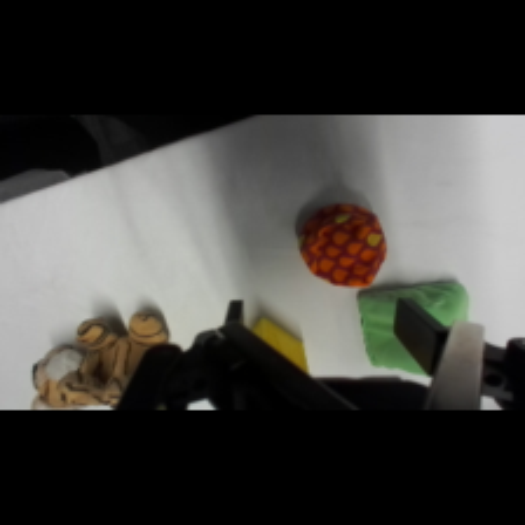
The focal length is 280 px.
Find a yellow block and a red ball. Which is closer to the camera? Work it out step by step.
Yellow block: pixel (282, 341), depth ≈ 28.3 cm
Red ball: pixel (343, 244), depth ≈ 23.2 cm
Compare the depths: 23.2 < 28.3
Answer: red ball
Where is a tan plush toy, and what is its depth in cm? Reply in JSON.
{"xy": [99, 357], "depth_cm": 27.8}
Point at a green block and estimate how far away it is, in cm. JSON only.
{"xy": [378, 329], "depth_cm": 27.7}
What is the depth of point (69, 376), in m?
0.23
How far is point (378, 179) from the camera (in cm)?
25.6
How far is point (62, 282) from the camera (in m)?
0.29
